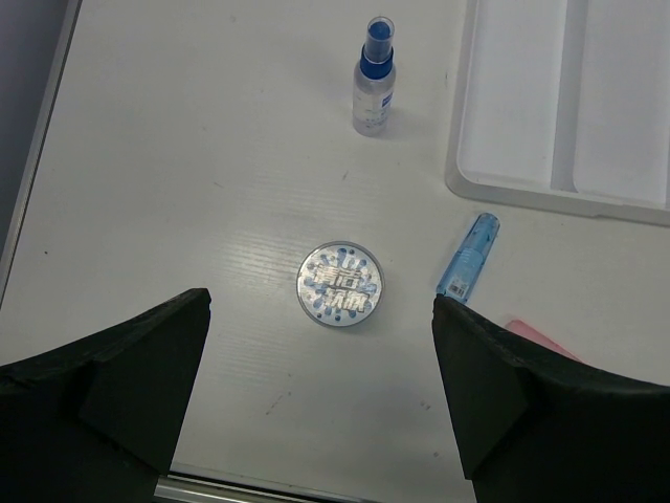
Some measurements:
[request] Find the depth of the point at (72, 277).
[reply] roughly 369 mm
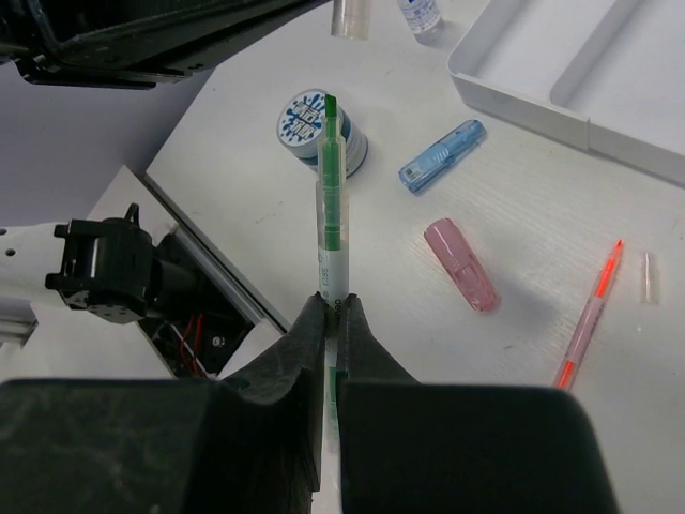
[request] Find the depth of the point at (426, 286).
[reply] roughly 356 mm
